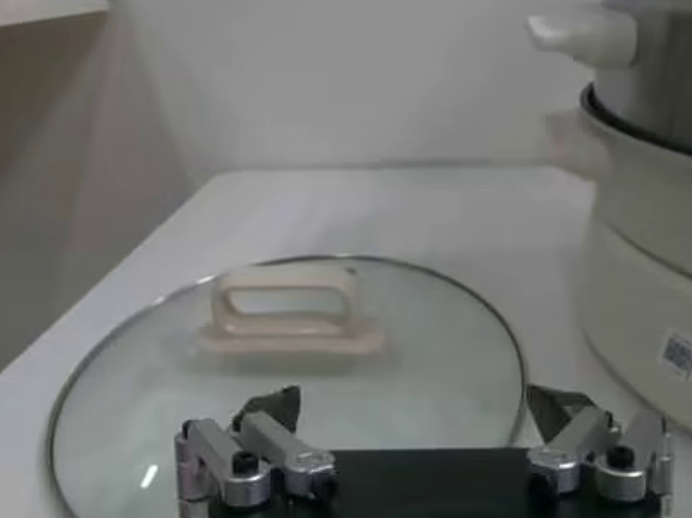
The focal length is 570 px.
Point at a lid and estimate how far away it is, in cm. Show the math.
Location: (364, 329)
Endpoints: (47, 441), (505, 323)
Apparent span = √((505 − 47)² + (441 − 323)²) = 473 px
Physical span ≈ 28.6 cm
Distance = focal length × physical span ÷ apparent span = 570 × 28.6 ÷ 473 = 34.5 cm
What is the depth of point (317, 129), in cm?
67.7
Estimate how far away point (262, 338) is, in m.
0.340
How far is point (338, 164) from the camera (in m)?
0.694
